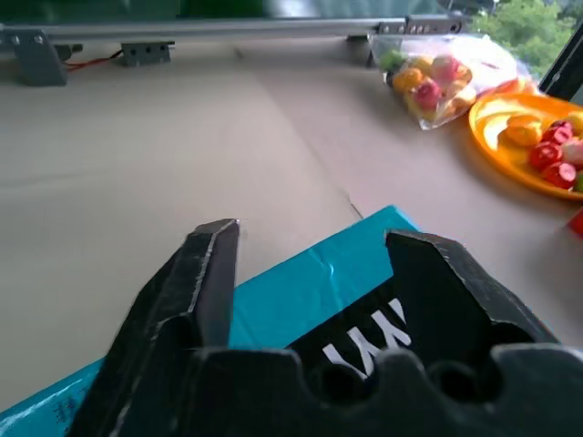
The distance between the lens and the blue lid at (301, 291) is 19.0 cm.
As the crow flies, the blue lid at (301, 291) to point (414, 133) is 32.9 cm.
From the lens, point (310, 353) is about 17.0 cm away.
The depth of point (563, 178) exceeds that of point (188, 289) by 30.5 cm.
